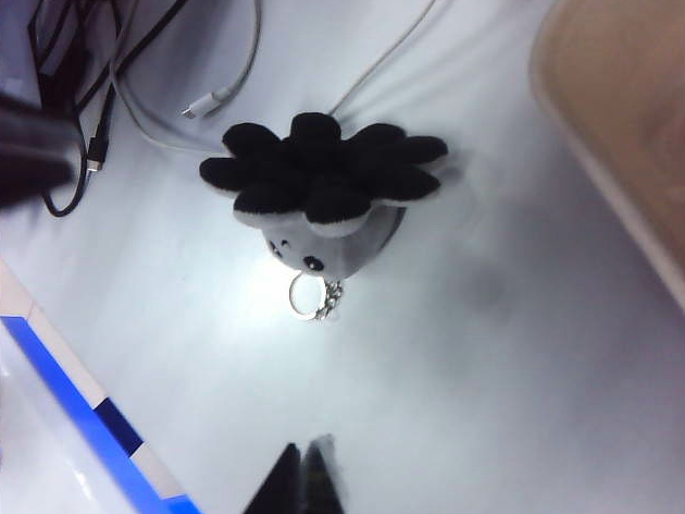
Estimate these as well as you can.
**Question:** Camera-wise, the surface at x=468, y=296 or the surface at x=77, y=449, which is closer?
**Answer:** the surface at x=468, y=296

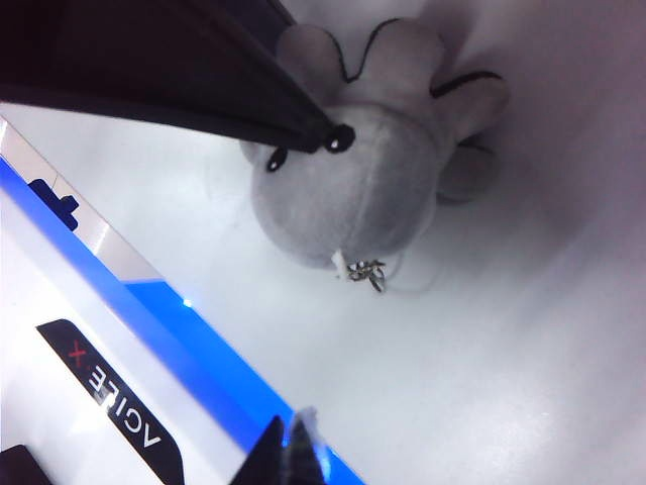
**Question:** Camera-wise, the octopus at x=353, y=193 or the surface at x=32, y=302, which is closer?
**Answer:** the octopus at x=353, y=193

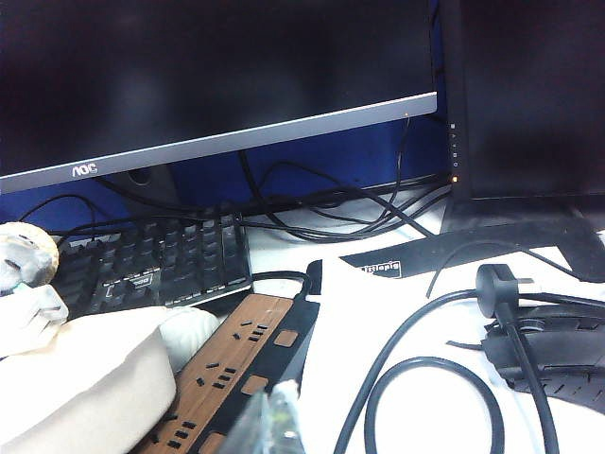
**Question:** Camera-wise, the wooden-topped power strip at x=233, y=364 or the surface at x=518, y=37, which is closer?
**Answer:** the wooden-topped power strip at x=233, y=364

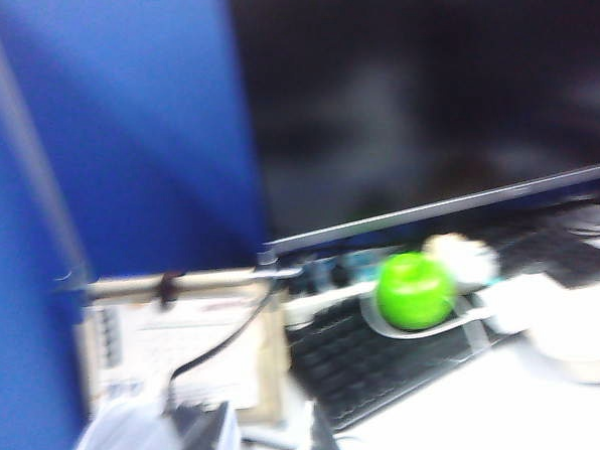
**Question:** Camera-wise, the surface at x=453, y=256 or the surface at x=323, y=51, which is closer?
**Answer:** the surface at x=323, y=51

